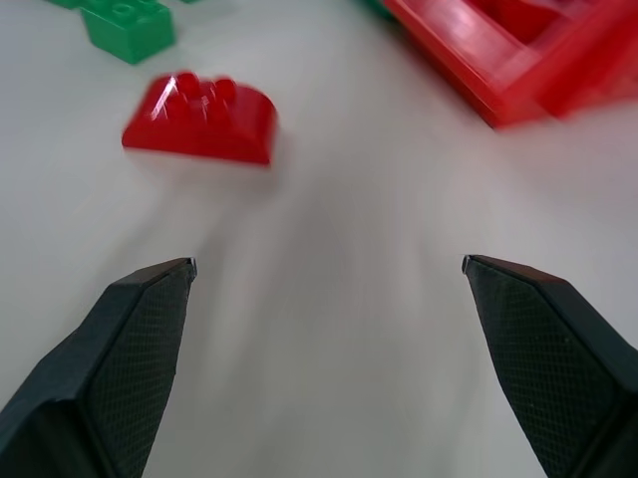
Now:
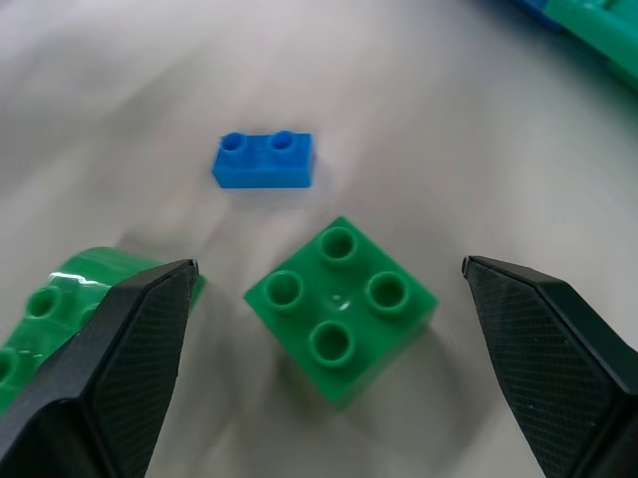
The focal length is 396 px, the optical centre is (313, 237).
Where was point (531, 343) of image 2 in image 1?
on the gripper
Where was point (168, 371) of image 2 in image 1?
on the gripper
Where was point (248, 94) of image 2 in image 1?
out of view
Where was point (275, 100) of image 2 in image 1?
out of view
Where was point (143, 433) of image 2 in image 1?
on the gripper
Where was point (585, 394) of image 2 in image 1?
on the gripper
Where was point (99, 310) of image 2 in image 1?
on the gripper
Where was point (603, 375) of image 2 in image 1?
on the gripper
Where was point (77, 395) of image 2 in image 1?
on the gripper
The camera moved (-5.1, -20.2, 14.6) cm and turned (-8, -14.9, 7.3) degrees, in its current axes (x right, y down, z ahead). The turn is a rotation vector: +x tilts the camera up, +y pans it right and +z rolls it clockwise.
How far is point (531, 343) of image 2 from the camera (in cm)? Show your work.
Match in image 1: it moves with the camera, so can't triangulate
Depth by eye ≈ 7.2 cm
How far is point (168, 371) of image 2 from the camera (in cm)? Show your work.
Match in image 1: it moves with the camera, so can't triangulate
Depth by eye ≈ 8.0 cm
